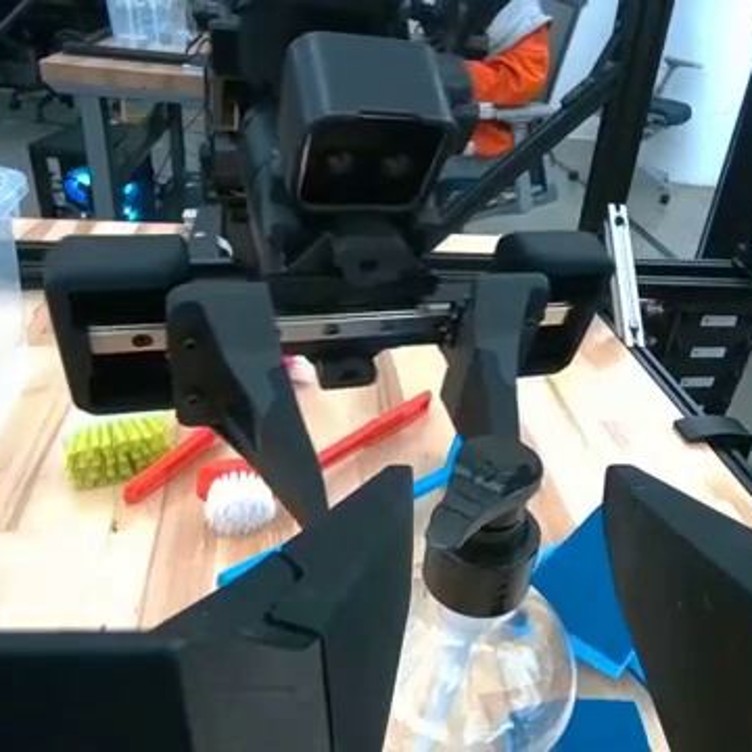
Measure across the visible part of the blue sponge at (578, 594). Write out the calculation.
Actual size ~ 7.0 cm
Edge pixels: (566, 539), (596, 669)
Apparent size = sqrt((596 - 566)**2 + (669 - 539)**2) = 133 px
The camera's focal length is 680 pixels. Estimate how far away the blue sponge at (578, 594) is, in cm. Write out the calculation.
Depth = focal length * actual size / apparent size = 680 * 7.0 / 133 = 35.8 cm
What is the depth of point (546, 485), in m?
0.46
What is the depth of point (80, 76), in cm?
158.4
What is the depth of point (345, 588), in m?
0.07
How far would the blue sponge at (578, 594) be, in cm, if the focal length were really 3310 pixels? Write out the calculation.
Depth = focal length * actual size / apparent size = 3310 * 7.0 / 133 = 174.2 cm
